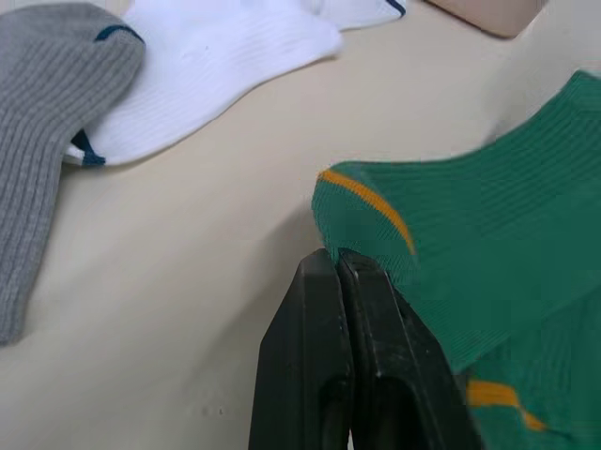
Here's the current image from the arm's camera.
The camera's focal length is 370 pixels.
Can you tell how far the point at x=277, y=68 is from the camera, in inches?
8.6 inches.
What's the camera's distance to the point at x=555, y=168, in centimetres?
16.5 centimetres.
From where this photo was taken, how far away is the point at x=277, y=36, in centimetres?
22.9 centimetres.
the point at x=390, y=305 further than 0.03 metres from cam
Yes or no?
Yes.
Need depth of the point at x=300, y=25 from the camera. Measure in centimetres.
23.5 centimetres.
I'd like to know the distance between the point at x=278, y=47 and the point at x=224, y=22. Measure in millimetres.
37 millimetres.
